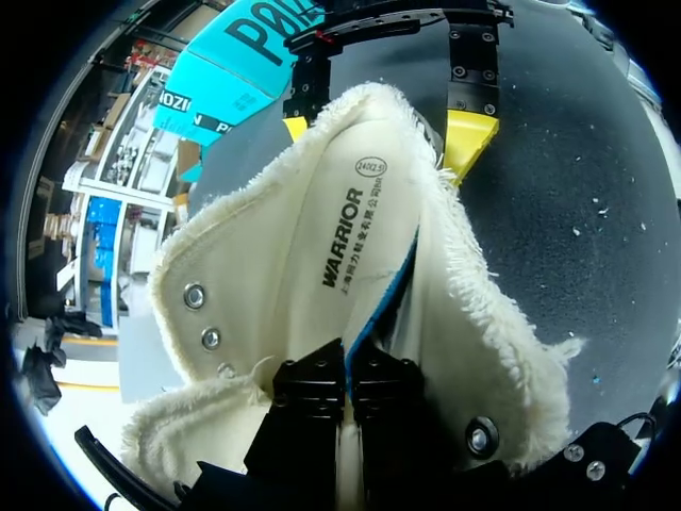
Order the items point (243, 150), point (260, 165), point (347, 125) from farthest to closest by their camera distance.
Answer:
point (243, 150), point (260, 165), point (347, 125)

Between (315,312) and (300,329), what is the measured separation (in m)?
0.013

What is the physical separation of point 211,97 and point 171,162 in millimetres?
1802

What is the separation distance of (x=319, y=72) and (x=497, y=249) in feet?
0.459

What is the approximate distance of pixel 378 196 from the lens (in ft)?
0.366

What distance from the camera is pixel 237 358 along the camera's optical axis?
0.086m

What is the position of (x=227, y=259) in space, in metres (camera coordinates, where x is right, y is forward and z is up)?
(-0.053, 0.086, 0.002)

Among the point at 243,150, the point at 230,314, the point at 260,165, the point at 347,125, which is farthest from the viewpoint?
the point at 243,150

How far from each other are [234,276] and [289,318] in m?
0.042

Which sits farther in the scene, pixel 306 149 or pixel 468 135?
pixel 306 149

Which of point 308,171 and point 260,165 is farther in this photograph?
point 260,165

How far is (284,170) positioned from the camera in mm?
104

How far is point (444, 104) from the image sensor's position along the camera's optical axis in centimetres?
11.1

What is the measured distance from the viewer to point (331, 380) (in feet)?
0.252

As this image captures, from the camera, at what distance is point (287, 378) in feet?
0.248

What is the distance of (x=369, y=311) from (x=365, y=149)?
0.282ft

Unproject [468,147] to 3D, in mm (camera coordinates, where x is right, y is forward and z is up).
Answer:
(46, 70, 45)

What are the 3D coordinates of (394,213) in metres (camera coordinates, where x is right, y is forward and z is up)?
(0.021, 0.107, 0.025)

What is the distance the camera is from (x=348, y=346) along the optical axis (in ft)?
0.345

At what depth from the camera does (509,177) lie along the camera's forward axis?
90mm

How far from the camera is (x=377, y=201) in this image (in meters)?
0.112

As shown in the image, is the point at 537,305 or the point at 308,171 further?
the point at 308,171
